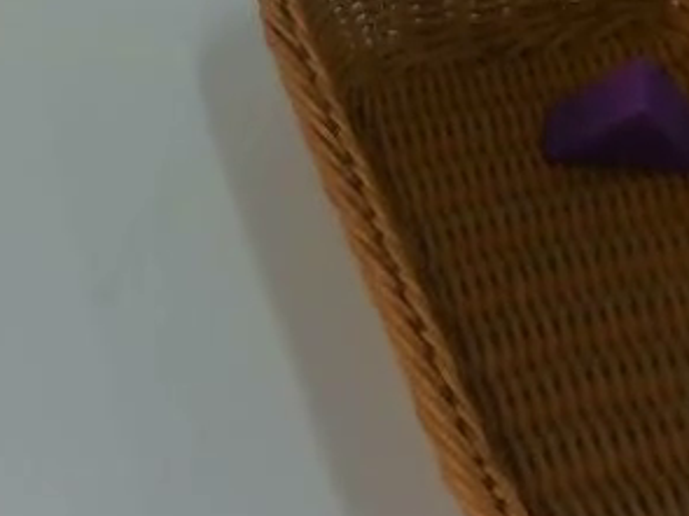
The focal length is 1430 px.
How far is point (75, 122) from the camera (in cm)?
58.2
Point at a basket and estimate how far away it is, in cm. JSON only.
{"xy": [377, 248], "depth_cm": 44.9}
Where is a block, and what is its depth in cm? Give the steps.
Position in the image: (629, 120)
Edges: (626, 168), (636, 59)
Size in the image = sqrt((636 - 626)^2 + (168 - 59)^2) = 109 px
Actual size ≈ 4.0 cm
Distance from the camera = focal length * actual size / size in the image = 1430 * 4.0 / 109 = 52.5 cm
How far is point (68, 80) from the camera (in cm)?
59.9
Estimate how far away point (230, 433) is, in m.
0.479
